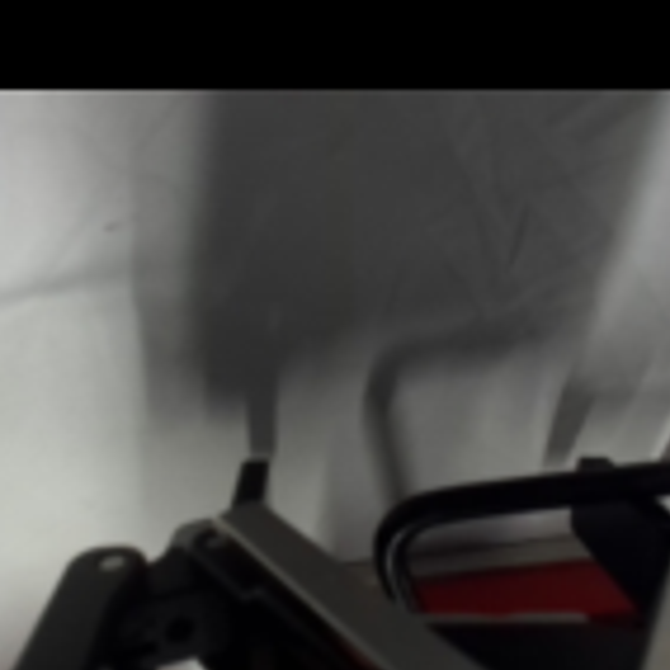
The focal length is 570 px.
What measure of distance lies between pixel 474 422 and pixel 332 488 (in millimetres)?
48

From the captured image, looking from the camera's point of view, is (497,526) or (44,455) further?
(497,526)

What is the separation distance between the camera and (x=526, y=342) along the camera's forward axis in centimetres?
16.1

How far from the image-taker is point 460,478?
0.586 feet

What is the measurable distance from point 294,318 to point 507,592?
115 mm

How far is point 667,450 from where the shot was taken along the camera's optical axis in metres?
0.181

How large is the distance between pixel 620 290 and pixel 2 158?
15.6 centimetres

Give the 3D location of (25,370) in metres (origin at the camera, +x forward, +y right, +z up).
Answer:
(0.151, -0.084, -0.010)

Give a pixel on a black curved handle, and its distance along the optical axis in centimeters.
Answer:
[606, 488], 12.4 centimeters

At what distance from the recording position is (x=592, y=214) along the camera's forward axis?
5.86 inches

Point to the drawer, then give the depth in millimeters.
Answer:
(516,596), 181 millimeters

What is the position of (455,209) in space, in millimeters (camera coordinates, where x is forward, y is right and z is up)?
(145, 29, 30)

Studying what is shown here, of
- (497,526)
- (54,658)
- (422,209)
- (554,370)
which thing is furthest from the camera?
(497,526)

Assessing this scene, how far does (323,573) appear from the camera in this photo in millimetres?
87

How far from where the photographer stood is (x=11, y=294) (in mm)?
142

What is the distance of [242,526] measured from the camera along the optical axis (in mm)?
101

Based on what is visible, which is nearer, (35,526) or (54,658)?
(54,658)

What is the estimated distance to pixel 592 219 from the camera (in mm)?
149

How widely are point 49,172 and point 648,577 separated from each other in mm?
156
